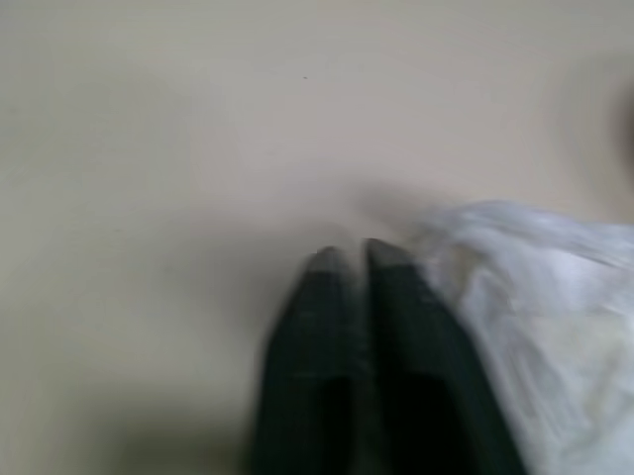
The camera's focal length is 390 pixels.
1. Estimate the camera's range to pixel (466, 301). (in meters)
0.079 m
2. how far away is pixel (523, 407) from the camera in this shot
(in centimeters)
7.0 cm
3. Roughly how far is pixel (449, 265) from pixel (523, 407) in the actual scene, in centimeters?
3.0 cm
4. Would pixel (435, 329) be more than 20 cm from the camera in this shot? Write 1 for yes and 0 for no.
0
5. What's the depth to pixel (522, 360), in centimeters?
7.4 cm
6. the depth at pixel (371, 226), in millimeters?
110 mm
